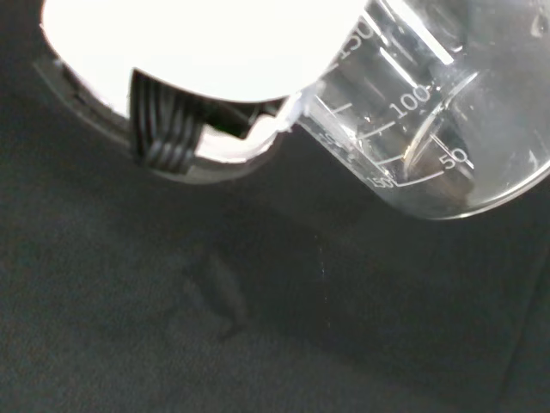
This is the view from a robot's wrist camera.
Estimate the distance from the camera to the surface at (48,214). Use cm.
24.1
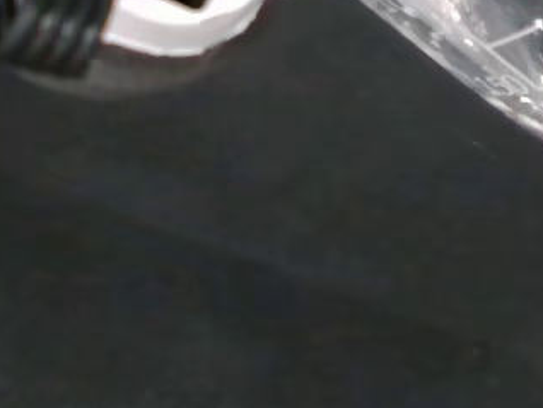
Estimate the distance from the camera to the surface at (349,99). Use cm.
25.7
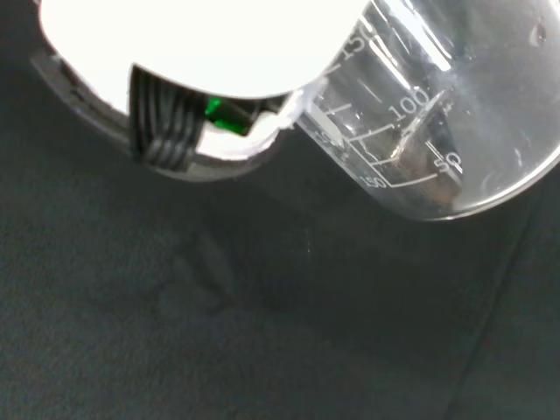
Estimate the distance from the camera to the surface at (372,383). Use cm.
34.4
